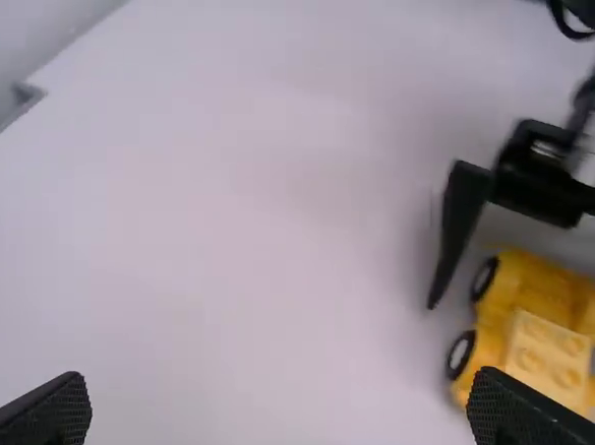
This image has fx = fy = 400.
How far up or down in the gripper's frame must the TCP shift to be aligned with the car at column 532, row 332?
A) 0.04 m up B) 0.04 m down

B

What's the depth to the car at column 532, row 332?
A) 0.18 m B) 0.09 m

A

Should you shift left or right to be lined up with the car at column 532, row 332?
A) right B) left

A

